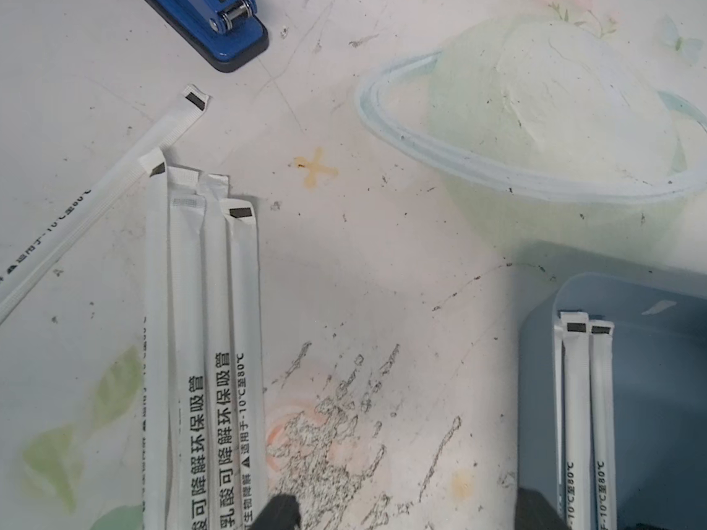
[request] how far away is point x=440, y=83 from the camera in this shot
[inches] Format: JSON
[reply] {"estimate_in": 10.2}
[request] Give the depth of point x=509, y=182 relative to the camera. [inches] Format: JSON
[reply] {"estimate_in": 9.7}
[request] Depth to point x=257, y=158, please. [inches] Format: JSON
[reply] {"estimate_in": 9.0}
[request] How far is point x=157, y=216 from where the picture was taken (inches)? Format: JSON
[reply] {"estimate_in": 8.3}
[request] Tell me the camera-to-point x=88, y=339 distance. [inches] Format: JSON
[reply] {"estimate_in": 7.7}
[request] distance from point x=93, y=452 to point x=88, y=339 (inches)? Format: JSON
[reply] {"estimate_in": 1.7}
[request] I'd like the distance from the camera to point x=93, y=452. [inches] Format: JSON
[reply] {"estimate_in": 7.3}
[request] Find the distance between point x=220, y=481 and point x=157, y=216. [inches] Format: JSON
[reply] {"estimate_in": 4.6}
